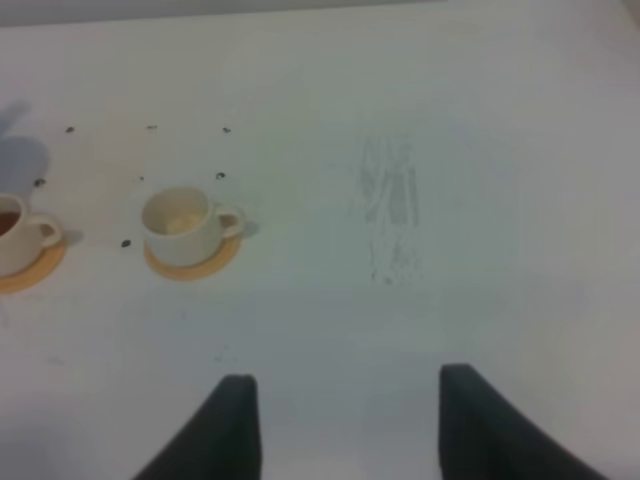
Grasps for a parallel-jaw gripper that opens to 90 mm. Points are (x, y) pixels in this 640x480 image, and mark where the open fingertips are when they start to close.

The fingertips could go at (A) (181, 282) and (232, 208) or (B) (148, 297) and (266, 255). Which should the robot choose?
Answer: A

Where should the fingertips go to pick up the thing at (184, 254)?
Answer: [[163, 280], [216, 198]]

